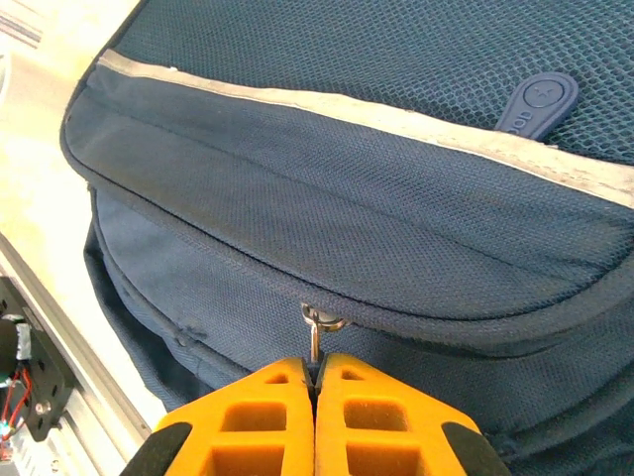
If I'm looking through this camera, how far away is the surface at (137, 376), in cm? 30.7 centimetres
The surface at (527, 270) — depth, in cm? 8.3 centimetres
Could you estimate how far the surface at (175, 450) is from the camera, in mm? 56 millimetres
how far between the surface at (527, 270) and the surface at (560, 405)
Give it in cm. 3.6 centimetres
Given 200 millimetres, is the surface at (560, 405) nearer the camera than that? yes
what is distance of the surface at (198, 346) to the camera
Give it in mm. 140 millimetres
